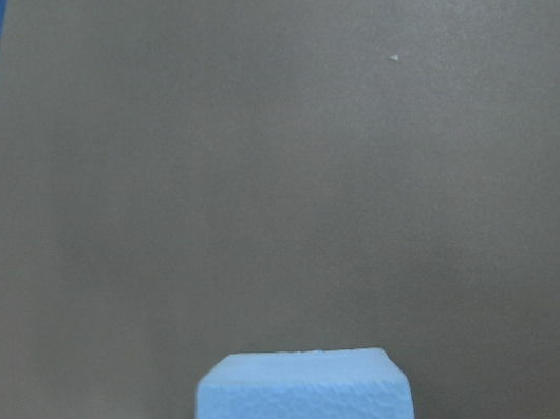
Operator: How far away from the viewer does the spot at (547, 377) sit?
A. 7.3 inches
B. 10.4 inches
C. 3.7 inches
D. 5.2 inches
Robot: A
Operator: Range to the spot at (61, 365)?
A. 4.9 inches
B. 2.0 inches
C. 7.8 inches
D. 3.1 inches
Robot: C
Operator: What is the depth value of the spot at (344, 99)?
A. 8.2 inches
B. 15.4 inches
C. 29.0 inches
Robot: A
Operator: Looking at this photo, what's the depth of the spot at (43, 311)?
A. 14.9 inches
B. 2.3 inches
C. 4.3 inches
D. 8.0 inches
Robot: D
